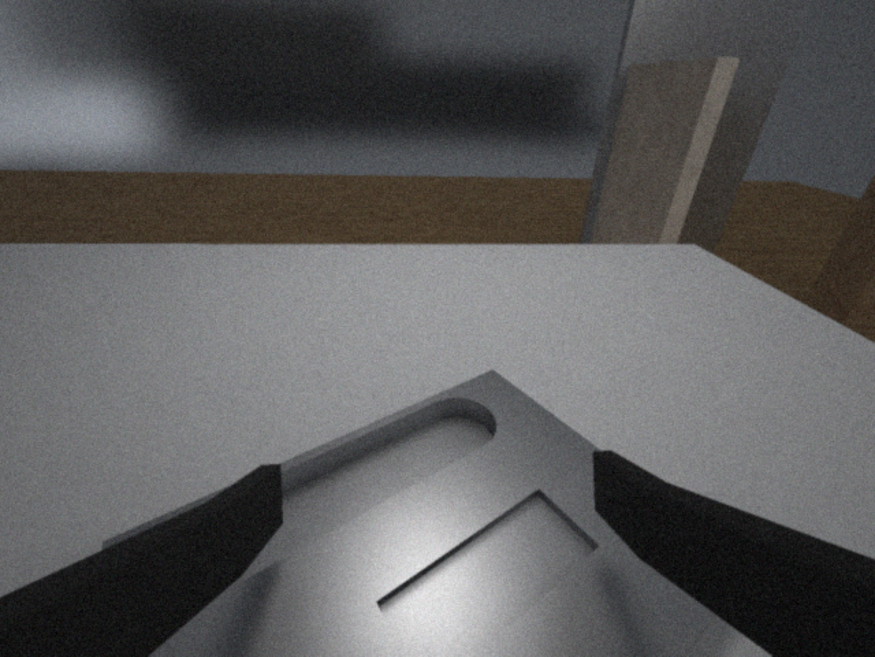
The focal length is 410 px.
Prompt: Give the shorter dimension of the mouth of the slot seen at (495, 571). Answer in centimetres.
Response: 2.7

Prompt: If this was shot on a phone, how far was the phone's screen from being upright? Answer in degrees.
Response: 31

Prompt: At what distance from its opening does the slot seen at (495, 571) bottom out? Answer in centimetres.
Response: 0.4

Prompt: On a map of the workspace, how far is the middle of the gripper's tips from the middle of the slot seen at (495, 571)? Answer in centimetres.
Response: 2.2

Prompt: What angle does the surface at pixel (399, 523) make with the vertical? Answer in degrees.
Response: 90

